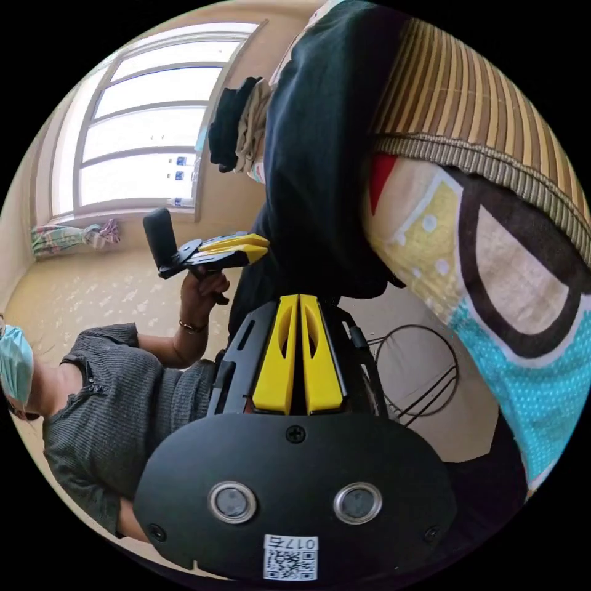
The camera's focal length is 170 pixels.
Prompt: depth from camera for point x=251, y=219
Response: 160.3 centimetres

